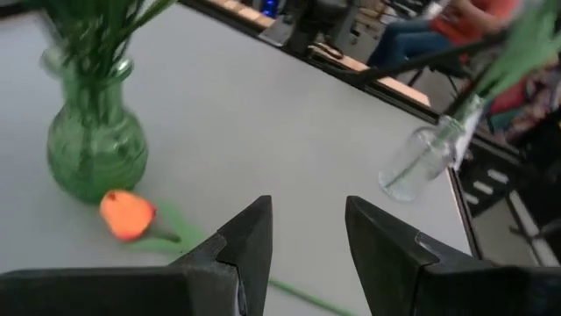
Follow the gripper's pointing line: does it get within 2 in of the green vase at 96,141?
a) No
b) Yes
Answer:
a) No
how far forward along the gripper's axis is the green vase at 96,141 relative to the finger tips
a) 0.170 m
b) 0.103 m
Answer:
b) 0.103 m
